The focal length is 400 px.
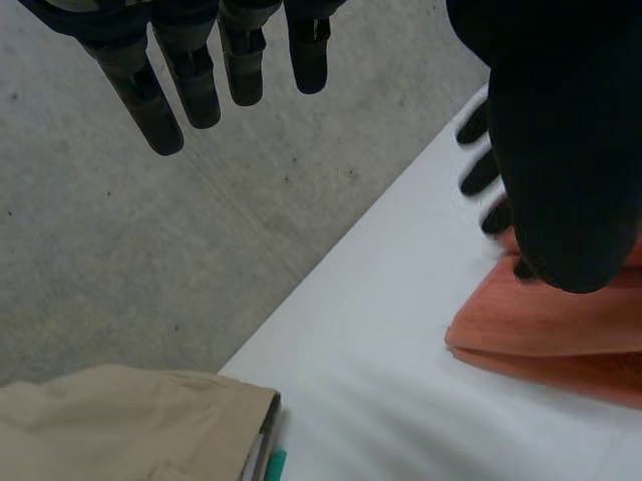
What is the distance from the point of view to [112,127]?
589mm

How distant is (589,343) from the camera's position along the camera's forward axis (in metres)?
0.233

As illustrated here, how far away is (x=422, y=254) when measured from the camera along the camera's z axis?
1.569 ft

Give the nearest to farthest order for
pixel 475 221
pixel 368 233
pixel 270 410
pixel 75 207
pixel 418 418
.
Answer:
pixel 418 418 < pixel 270 410 < pixel 475 221 < pixel 75 207 < pixel 368 233

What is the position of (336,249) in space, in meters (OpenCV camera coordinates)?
(0.027, 0.009, 0.724)

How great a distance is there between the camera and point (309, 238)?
728 mm

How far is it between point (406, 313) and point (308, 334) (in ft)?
0.542

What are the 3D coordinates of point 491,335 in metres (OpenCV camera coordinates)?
(0.123, 0.067, 0.287)

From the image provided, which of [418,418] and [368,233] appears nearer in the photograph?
[418,418]

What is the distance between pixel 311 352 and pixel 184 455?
206mm

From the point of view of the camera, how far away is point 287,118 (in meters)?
0.715

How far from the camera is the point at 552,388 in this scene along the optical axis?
0.241 m

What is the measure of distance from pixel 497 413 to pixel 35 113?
0.661m

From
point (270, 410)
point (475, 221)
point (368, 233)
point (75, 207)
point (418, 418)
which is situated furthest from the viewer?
point (368, 233)

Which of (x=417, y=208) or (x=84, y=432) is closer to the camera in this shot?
(x=84, y=432)

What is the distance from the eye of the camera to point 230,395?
1.201ft

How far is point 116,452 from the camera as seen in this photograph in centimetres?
28.4

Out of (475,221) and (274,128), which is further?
(274,128)

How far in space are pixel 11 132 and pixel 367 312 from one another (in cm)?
53.6

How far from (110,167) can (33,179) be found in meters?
0.099

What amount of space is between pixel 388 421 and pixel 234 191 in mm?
473

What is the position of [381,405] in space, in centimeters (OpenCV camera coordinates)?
(4.9, 13.4, 32.4)

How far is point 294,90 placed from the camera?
722mm
